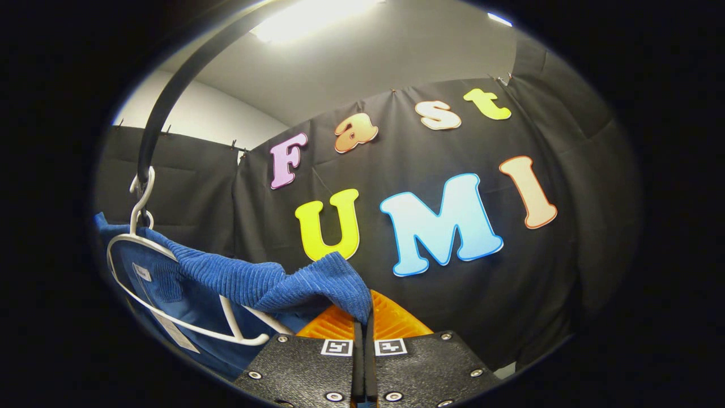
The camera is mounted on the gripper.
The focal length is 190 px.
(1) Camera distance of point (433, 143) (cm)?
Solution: 64.1 cm
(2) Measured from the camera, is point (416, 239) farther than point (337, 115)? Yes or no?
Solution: No
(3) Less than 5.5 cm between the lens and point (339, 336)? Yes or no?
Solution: No
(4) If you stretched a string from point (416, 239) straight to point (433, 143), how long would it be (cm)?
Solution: 43.1 cm
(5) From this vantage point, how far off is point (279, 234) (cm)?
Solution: 83.1 cm
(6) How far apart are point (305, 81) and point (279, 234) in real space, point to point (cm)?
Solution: 222.0 cm
